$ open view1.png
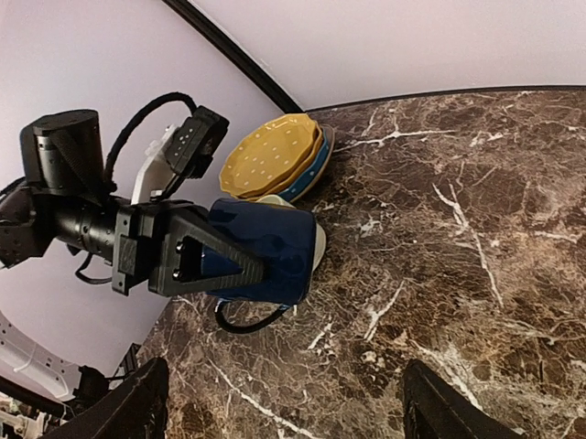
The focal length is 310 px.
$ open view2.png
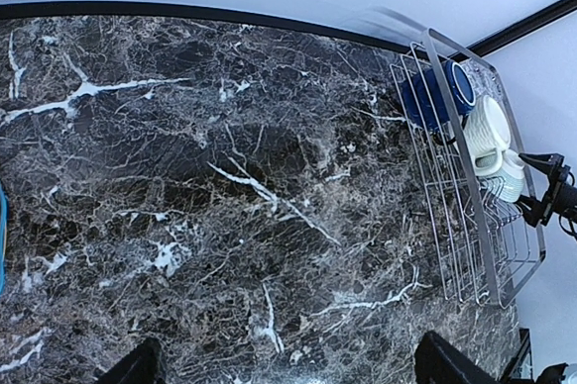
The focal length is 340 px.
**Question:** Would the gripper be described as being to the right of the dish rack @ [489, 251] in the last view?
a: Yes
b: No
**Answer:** b

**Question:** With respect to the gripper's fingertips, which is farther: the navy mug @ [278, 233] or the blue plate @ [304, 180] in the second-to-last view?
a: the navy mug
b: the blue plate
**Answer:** b

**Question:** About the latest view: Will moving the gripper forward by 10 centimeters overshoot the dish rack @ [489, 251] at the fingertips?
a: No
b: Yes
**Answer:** a

